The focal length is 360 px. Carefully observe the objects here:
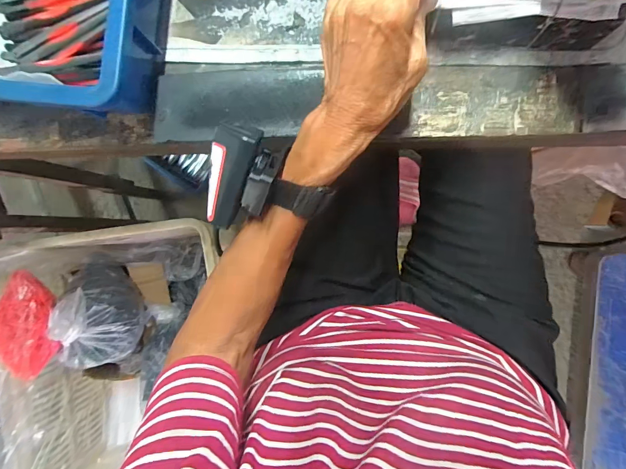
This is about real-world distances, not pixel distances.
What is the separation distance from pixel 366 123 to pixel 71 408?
86.7cm

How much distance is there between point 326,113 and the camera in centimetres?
25.0

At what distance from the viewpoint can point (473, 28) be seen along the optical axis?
0.977ft

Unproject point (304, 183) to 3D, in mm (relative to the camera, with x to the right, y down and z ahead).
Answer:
(-6, -35, 248)

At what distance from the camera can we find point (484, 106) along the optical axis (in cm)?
30.5

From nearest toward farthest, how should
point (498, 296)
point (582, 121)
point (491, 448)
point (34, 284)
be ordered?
1. point (491, 448)
2. point (582, 121)
3. point (498, 296)
4. point (34, 284)

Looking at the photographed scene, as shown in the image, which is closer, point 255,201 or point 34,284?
point 255,201

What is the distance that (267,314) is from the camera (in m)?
0.297

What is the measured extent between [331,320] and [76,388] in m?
0.719

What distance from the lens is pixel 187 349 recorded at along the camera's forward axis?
0.260 m

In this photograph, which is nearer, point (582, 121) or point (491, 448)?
point (491, 448)

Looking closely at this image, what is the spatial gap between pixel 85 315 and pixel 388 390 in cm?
57.7

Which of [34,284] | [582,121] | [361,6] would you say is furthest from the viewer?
[34,284]

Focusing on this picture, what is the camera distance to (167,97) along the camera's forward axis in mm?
319

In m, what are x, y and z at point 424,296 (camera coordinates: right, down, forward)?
(0.119, 0.066, 0.394)

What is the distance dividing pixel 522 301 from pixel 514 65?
0.212 meters

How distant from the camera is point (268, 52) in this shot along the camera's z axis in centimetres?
31.9

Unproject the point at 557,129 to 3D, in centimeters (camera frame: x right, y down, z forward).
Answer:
(19.7, -8.5, 30.1)

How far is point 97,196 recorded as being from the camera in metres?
1.010

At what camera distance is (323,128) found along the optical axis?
0.817 feet

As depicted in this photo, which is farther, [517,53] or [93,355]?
[93,355]

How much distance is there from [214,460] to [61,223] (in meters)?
0.660

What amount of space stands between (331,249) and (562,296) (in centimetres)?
78.3
